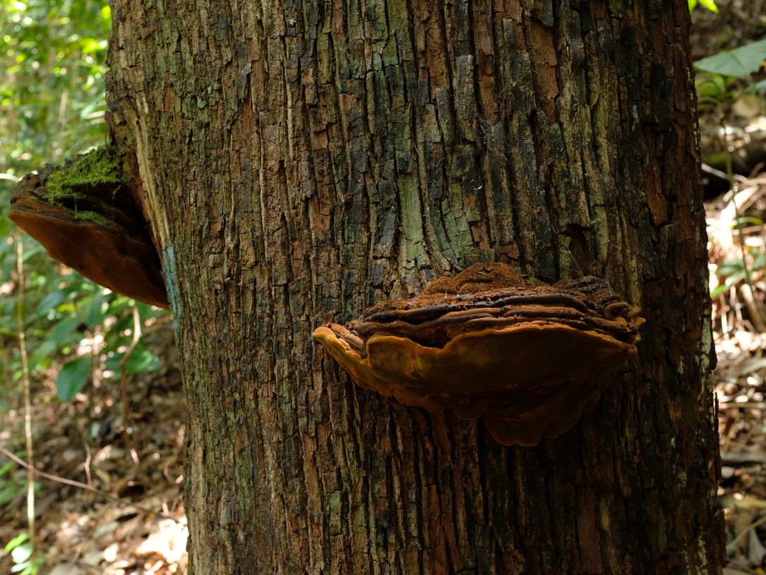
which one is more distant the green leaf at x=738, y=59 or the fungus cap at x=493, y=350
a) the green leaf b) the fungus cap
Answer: a) the green leaf
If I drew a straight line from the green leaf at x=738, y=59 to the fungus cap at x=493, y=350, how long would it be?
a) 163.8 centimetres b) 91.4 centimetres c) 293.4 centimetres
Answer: b) 91.4 centimetres
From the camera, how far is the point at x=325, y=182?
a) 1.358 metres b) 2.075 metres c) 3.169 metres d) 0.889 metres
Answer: d) 0.889 metres
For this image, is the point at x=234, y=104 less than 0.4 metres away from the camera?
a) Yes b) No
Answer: b) No
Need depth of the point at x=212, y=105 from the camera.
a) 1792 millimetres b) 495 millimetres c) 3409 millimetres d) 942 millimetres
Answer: d) 942 millimetres
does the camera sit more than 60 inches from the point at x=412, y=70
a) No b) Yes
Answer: a) No
